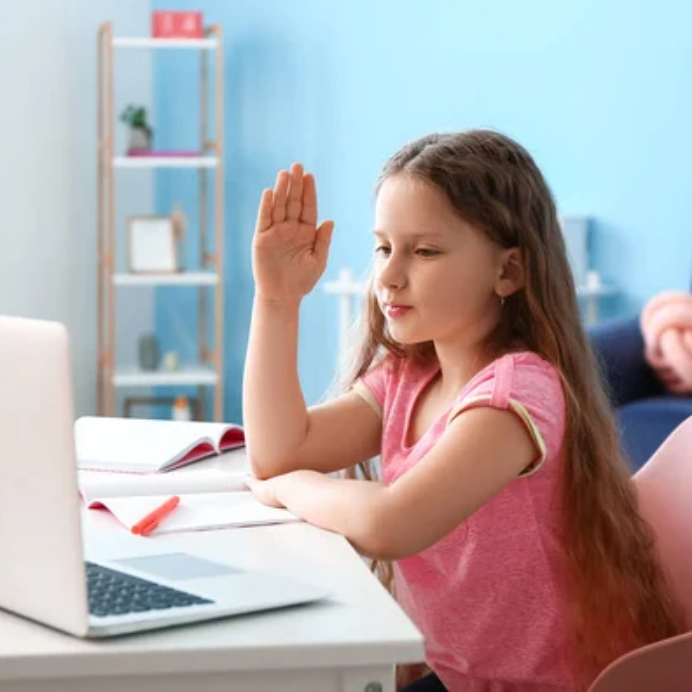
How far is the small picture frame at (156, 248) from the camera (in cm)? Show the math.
Endpoints: (153, 215), (153, 273)
Physical size ≈ 15.3 cm
Size in the image = 273 − 215 = 58 px
Focal length ≈ 2370 px
Depth = focal length × physical size / size in the image = 2370 × 15.3 / 58 = 625.2 cm
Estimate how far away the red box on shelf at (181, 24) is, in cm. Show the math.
Endpoints: (151, 24), (203, 24)
Physical size ≈ 13.5 cm
Size in the image = 203 − 151 = 52 px
Depth = focal length × physical size / size in the image = 2370 × 13.5 / 52 = 615.3 cm
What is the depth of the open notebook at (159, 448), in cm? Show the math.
Endpoints: (74, 439), (244, 445)
Physical size ≈ 24.1 cm
Size in the image = √((244 − 74)² + (445 − 439)²) = 170 px
Depth = focal length × physical size / size in the image = 2370 × 24.1 / 170 = 336.0 cm
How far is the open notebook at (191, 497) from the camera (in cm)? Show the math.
Endpoints: (78, 472), (297, 521)
Physical size ≈ 29.2 cm
Size in the image = √((297 − 78)² + (521 − 472)²) = 224 px
Depth = focal length × physical size / size in the image = 2370 × 29.2 / 224 = 308.9 cm
